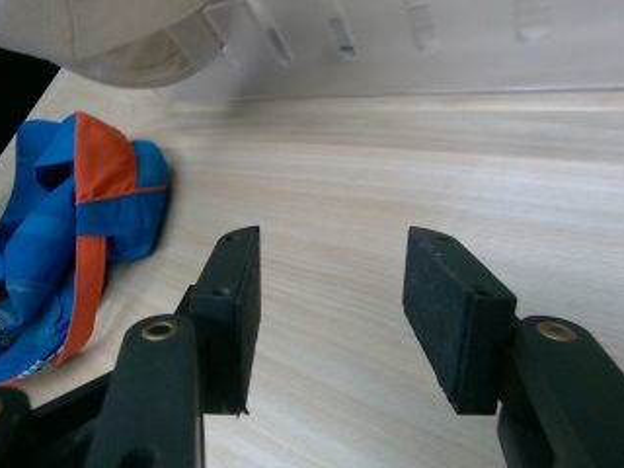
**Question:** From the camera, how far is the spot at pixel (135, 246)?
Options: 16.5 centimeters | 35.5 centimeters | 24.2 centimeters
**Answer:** 24.2 centimeters

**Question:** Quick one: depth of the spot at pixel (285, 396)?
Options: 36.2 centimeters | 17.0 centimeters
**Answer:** 17.0 centimeters

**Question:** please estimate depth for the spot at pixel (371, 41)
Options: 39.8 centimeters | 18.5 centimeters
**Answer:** 18.5 centimeters

